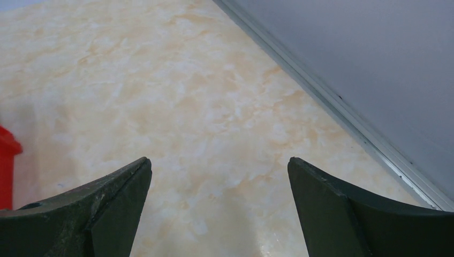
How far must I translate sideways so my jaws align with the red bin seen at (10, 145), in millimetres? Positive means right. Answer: -223
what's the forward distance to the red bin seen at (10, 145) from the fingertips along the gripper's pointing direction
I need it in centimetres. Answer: 6.2
